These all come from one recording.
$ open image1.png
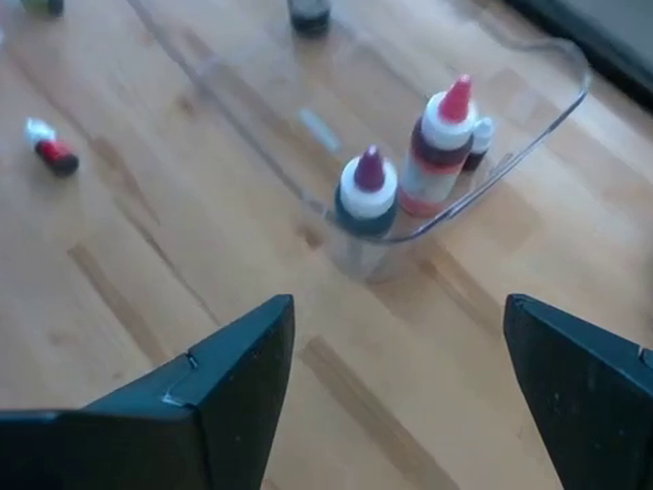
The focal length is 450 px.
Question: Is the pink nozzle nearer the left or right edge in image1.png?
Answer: right

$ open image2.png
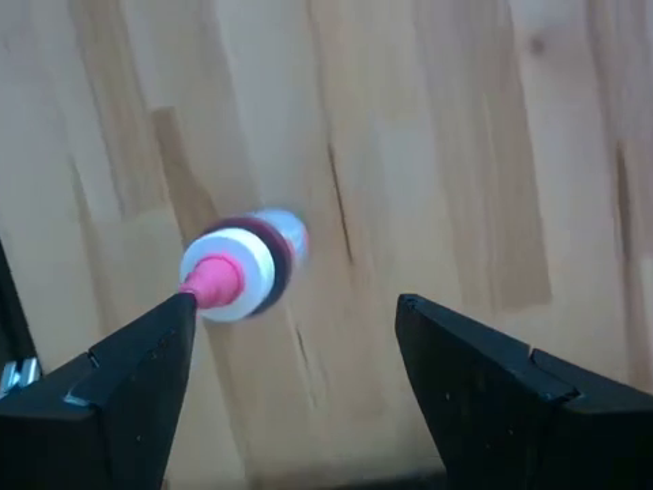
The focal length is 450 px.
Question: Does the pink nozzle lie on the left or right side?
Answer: left

